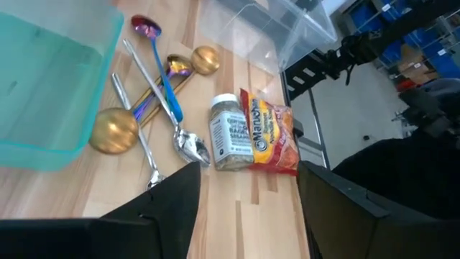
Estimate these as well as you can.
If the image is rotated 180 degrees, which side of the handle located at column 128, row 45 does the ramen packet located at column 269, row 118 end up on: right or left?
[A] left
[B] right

[A] left

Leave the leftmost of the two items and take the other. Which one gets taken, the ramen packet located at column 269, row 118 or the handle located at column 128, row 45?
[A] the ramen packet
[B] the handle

[A] the ramen packet

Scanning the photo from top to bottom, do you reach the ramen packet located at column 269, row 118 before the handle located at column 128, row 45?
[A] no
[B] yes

[A] no

